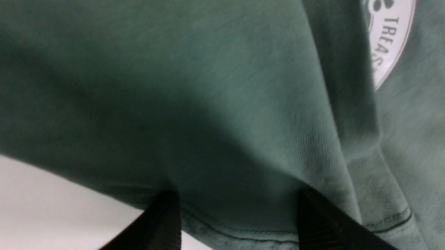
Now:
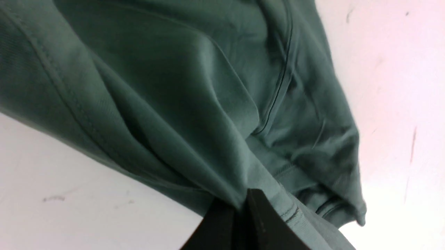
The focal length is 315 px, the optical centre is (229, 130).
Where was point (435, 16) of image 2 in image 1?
out of view
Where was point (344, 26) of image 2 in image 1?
out of view
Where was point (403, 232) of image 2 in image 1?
out of view
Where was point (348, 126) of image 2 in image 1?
out of view
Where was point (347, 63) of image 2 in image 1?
out of view
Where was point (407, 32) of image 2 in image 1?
out of view
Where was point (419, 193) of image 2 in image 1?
out of view
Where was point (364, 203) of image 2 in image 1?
out of view
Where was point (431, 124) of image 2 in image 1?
out of view
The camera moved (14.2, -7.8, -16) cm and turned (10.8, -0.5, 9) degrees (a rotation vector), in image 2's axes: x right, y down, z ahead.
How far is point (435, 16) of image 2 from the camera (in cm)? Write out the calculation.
In image 1: out of view, so can't triangulate
Depth: about 35.2 cm
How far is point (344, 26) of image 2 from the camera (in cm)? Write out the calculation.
In image 1: out of view, so can't triangulate
Depth: about 32.2 cm
